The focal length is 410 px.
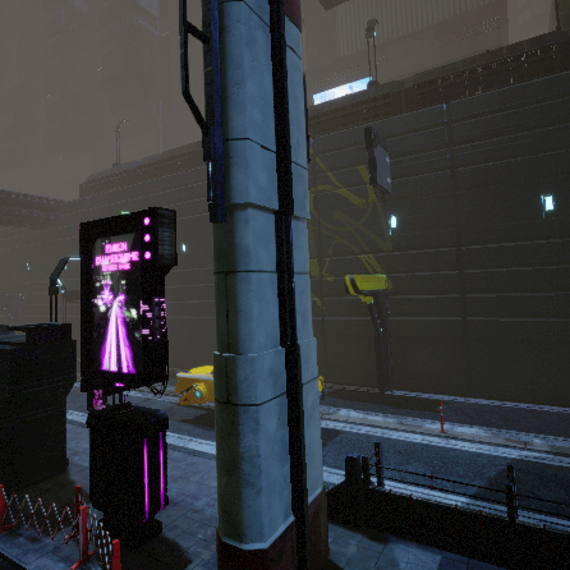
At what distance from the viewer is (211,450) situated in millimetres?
11828

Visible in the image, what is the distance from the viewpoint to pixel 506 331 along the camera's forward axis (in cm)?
1653

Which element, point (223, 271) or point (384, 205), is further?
point (384, 205)

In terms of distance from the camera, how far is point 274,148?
614 centimetres

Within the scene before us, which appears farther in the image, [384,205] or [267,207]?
[384,205]

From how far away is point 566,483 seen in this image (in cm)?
1004

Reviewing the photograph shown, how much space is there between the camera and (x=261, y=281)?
5.75m

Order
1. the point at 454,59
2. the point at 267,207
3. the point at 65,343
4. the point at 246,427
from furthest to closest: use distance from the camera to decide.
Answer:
the point at 454,59 > the point at 65,343 > the point at 267,207 > the point at 246,427

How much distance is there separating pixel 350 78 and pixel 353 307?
24444 millimetres

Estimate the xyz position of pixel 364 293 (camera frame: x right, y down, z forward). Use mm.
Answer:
(2886, 246, 15776)

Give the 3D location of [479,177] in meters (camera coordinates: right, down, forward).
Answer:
(7.54, -4.32, 16.78)

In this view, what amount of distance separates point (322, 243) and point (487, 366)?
27.8 feet

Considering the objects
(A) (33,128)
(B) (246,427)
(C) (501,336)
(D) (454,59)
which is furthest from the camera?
(A) (33,128)

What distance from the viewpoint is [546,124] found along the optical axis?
15.8m

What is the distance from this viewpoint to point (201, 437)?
12.8 m

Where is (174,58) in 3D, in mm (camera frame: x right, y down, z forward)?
(-12832, -26211, 44426)

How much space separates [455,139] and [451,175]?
144 cm

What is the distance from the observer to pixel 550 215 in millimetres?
15980

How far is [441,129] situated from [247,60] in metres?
14.1

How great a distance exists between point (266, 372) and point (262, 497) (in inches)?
61.9

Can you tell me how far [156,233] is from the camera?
706 centimetres

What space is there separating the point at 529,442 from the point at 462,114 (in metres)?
12.2

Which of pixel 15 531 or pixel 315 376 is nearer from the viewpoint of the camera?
pixel 315 376
